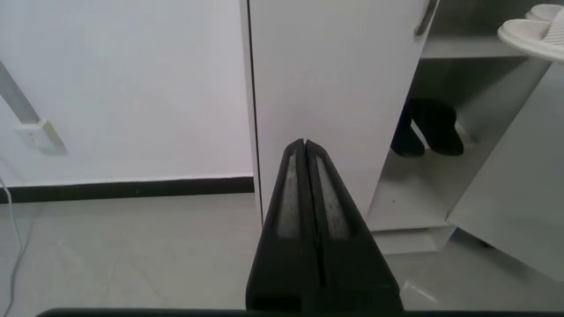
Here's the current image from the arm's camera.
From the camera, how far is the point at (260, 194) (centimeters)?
It's about 57.1 centimeters away.

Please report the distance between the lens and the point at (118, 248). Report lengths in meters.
Somewhere near 0.854 meters.

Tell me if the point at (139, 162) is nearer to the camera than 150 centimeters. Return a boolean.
true

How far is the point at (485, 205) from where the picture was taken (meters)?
It's 0.662 meters away.

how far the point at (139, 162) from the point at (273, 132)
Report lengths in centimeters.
Straight line: 59.9 centimeters.

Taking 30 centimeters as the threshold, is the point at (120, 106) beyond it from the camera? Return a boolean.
true

